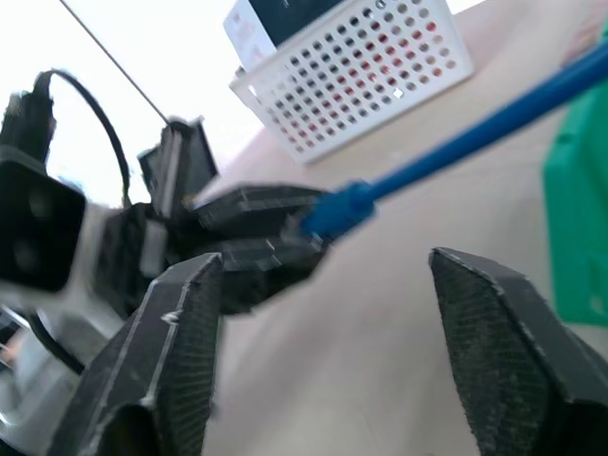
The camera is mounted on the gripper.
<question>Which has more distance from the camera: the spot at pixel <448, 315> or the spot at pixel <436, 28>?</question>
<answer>The spot at pixel <436, 28>.</answer>
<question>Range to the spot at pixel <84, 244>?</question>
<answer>Roughly 6.3 inches.</answer>
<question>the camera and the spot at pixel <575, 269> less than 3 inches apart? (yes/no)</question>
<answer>No.</answer>
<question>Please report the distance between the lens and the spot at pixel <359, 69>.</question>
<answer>Roughly 19.4 inches.</answer>
